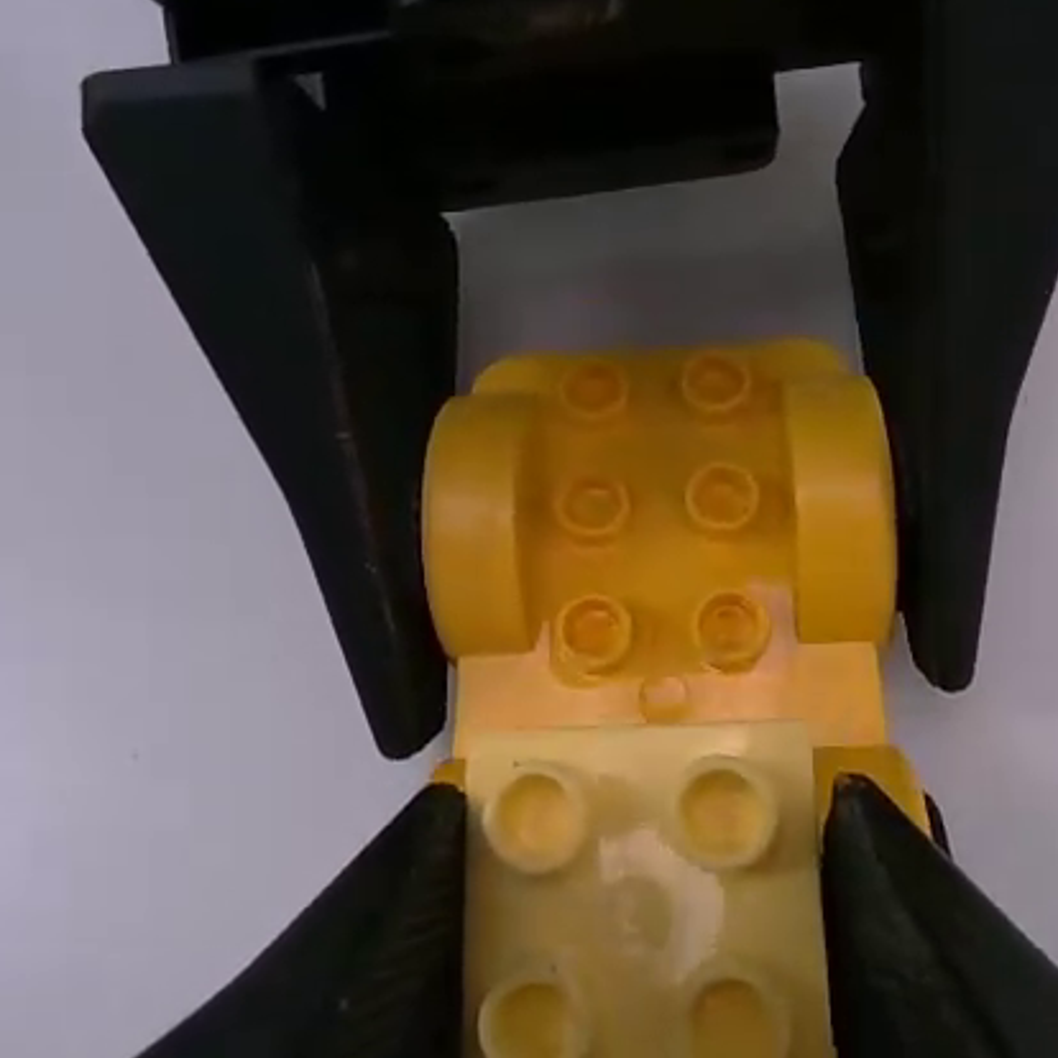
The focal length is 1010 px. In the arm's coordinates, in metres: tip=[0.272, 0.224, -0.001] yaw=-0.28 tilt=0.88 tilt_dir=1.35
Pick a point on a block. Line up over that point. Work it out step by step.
Block: pixel (642, 931)
Going straight down, the gripper lands at: (649, 836)
Error right in the picture ≈ 0.000 m
Error up in the picture ≈ -0.008 m
Picture right, in the arm's axes = (cos(yaw), sin(yaw)) = (cos(-0.28), sin(-0.28)) = (0.961, -0.276)
Picture up, in the arm's axes = (-sin(yaw), cos(yaw)) = (0.276, 0.961)
Move = error right × picture right + error up × picture up = 0.000 × (0.961, -0.276) + (-0.008) × (0.276, 0.961) = (-0.002, -0.008) m
Goal = tip + move = (0.272, 0.224) + (-0.002, -0.008) = (0.270, 0.216) m
Length of the move = √((-0.002)² + (-0.008)²) = 0.008 m
Lined up before the move (within 0.02 m)? 0.008 < 0.02, so yes
